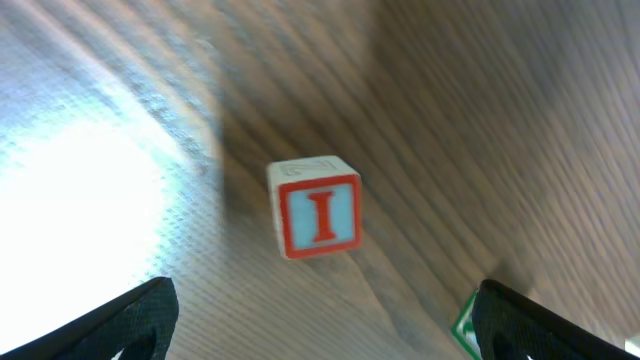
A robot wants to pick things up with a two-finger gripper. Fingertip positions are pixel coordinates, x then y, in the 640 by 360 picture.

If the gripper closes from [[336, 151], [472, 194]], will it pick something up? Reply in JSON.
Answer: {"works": false, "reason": "finger_hits_object"}

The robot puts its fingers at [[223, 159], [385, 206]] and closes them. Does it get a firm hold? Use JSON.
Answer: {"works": true}

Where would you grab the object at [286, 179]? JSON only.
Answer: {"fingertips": [[244, 202], [365, 189]]}

